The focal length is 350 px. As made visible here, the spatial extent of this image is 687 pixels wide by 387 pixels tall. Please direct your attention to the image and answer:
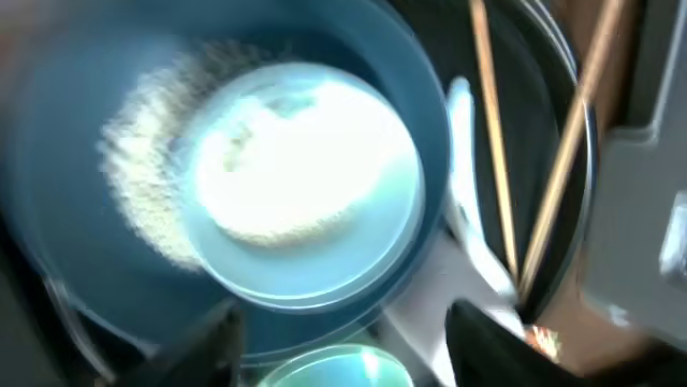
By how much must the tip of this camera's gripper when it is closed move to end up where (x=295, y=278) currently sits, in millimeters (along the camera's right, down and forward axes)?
(-28, 15, 104)

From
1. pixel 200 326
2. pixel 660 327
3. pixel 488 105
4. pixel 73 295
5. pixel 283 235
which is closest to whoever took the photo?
pixel 200 326

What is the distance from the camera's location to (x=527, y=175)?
0.264 meters

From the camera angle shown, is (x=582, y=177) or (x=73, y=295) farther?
(x=582, y=177)

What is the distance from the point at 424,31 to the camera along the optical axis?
0.210 meters

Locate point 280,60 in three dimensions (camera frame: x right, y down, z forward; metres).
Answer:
(-0.036, -0.073, 0.190)

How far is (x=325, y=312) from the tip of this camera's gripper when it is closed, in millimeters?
126

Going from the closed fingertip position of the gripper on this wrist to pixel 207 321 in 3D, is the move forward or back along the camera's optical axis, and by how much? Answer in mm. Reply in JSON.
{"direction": "back", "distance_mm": 19}

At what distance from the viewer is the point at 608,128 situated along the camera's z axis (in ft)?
0.897

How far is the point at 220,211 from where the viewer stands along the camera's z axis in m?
0.182

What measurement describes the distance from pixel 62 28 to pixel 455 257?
24.3 centimetres

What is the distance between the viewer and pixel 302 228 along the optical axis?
218 millimetres

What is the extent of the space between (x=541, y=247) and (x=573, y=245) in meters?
0.024

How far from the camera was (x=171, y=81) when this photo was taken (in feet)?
0.587

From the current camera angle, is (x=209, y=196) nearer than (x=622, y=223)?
Yes

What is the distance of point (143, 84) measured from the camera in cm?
17.5

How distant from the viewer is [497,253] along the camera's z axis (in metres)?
0.282

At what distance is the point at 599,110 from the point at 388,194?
19.2cm

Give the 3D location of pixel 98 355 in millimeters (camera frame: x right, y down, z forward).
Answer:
(-144, 93, 200)

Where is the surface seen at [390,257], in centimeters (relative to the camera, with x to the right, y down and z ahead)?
(2.5, 3.7, 20.3)

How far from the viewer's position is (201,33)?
0.173 meters

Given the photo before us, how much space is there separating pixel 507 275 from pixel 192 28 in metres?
0.281

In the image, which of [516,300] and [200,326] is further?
[516,300]

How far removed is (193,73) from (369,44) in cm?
9.2

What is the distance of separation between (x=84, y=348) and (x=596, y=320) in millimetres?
432

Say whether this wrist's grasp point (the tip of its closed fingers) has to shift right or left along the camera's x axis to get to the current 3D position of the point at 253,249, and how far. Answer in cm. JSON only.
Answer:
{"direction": "left", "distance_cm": 5.2}

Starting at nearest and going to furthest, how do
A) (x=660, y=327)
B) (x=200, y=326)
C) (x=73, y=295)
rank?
(x=200, y=326) → (x=73, y=295) → (x=660, y=327)
